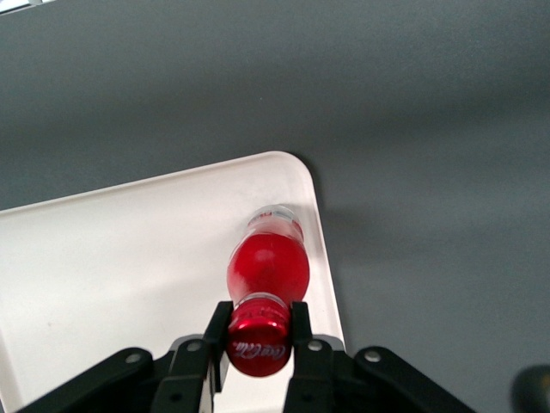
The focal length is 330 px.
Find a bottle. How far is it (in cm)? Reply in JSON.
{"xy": [268, 270], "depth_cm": 17.3}
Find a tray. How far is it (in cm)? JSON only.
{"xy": [109, 270], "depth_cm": 33.5}
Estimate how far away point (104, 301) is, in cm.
34.0
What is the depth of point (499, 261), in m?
0.30
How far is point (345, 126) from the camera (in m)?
0.30
